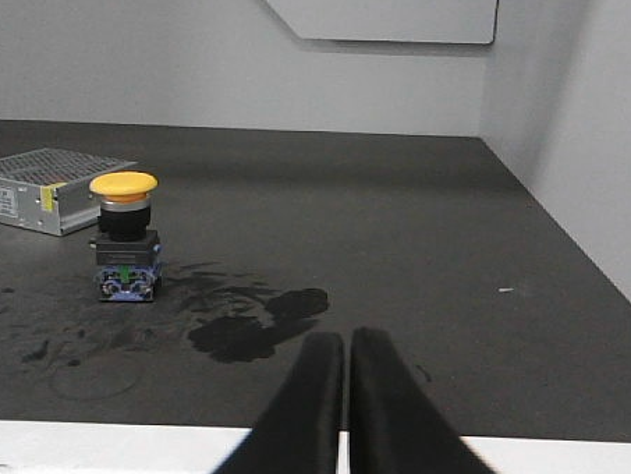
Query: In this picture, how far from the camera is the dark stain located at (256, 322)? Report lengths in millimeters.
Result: around 415 millimeters
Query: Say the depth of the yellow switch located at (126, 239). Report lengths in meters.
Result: around 0.429 meters
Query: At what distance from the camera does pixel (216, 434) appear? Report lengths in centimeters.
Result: around 27.5 centimeters
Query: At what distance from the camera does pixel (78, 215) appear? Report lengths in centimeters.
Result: around 56.3 centimeters
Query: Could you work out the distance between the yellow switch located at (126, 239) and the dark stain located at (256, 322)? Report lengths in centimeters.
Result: around 9.6 centimeters
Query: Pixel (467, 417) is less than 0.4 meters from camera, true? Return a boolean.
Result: true
